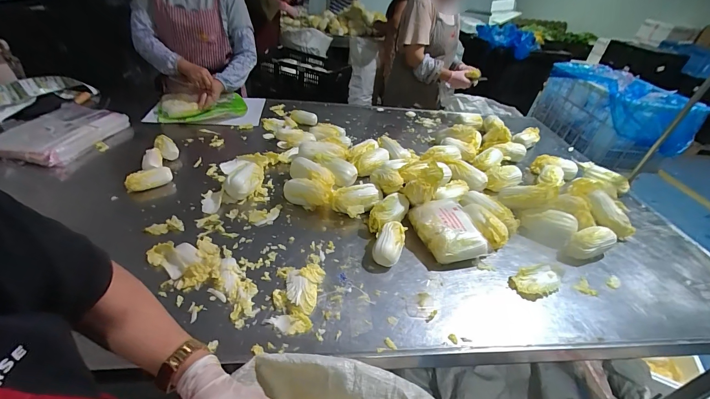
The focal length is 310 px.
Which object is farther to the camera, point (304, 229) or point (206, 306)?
point (304, 229)

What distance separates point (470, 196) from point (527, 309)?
0.34 meters

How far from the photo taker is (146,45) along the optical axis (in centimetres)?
115.6

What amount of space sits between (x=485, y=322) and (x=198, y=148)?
3.316 ft

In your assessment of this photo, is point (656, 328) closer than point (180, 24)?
Yes

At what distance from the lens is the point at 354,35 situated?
2.57m

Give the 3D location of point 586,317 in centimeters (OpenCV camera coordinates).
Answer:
(50.2, 25.6, 68.0)

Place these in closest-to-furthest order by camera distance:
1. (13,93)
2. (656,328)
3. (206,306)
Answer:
(206,306), (656,328), (13,93)

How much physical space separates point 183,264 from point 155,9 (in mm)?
1033

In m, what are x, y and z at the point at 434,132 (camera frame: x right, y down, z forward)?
(0.342, -0.290, 1.353)

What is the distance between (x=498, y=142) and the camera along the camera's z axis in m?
1.20

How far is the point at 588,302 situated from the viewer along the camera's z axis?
718 millimetres

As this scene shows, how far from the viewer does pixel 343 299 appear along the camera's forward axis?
2.090 ft

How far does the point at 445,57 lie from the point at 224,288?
1.45 meters

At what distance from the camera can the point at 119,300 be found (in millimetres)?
350

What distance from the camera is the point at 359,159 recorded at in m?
0.99

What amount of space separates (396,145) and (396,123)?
33.0 centimetres

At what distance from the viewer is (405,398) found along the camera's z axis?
16.56 inches

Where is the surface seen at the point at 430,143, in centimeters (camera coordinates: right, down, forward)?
(30.4, -22.5, 126.5)

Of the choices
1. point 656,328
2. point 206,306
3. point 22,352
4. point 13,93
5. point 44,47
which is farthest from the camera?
point 44,47

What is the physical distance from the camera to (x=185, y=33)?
1193mm

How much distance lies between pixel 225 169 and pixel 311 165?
0.26 m

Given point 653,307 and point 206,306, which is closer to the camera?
point 206,306
